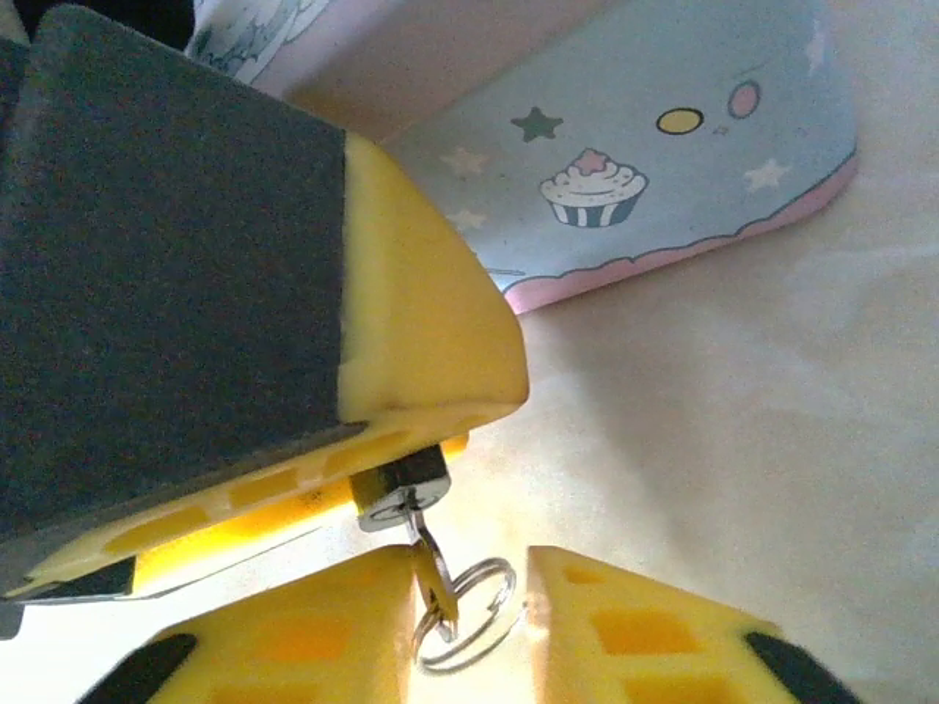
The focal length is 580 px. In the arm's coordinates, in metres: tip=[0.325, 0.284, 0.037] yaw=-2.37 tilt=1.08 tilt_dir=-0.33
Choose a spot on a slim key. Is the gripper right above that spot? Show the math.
Slim key: pixel (429, 563)
Spot straight below the gripper: (473, 576)
Offset right in the image ≈ -0.001 m
Offset up in the image ≈ 0.001 m
Image right, in the arm's axes = (cos(yaw), sin(yaw)) = (cos(-2.37), sin(-2.37)) = (-0.717, -0.697)
Image up, in the arm's axes = (-sin(yaw), cos(yaw)) = (0.697, -0.717)
Move = offset right × image right + offset up × image up = -0.001 × (-0.717, -0.697) + 0.001 × (0.697, -0.717) = (0.001, 0.000) m
New position = tip + move = (0.325, 0.284) + (0.001, 0.000) = (0.326, 0.284) m
Distance to move = √(0.001² + 0.000²) = 0.001 m
Lined up (within 0.02 m)? 0.001 < 0.02, so yes
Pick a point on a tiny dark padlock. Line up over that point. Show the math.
Tiny dark padlock: pixel (399, 486)
Spot straight below the gripper: (473, 576)
Offset right in the image ≈ 0.006 m (measured in the arm's xy plane; from this camera angle, the point appears left of the landing spot)
Offset up in the image ≈ 0.009 m
Image right, in the arm's axes = (cos(yaw), sin(yaw)) = (cos(-2.37), sin(-2.37)) = (-0.717, -0.697)
Image up, in the arm's axes = (-sin(yaw), cos(yaw)) = (0.697, -0.717)
Move = offset right × image right + offset up × image up = 0.006 × (-0.717, -0.697) + 0.009 × (0.697, -0.717) = (0.002, -0.011) m
New position = tip + move = (0.325, 0.284) + (0.002, -0.011) = (0.327, 0.273) m
Distance to move = √(0.002² + (-0.011)²) = 0.011 m
Lined up before moving (within 0.02 m)? 0.011 < 0.02, so yes
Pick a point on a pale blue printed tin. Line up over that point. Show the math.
Pale blue printed tin: pixel (660, 147)
Spot straight below the gripper: (473, 576)
Offset right in the image ≈ 0.045 m
Offset up in the image ≈ 0.055 m
Image right, in the arm's axes = (cos(yaw), sin(yaw)) = (cos(-2.37), sin(-2.37)) = (-0.717, -0.697)
Image up, in the arm's axes = (-sin(yaw), cos(yaw)) = (0.697, -0.717)
Move = offset right × image right + offset up × image up = 0.045 × (-0.717, -0.697) + 0.055 × (0.697, -0.717) = (0.006, -0.071) m
New position = tip + move = (0.325, 0.284) + (0.006, -0.071) = (0.331, 0.213) m
Distance to move = √(0.006² + (-0.071)²) = 0.071 m
Lined up before moving (within 0.02 m)? 0.071 ≥ 0.02, so no
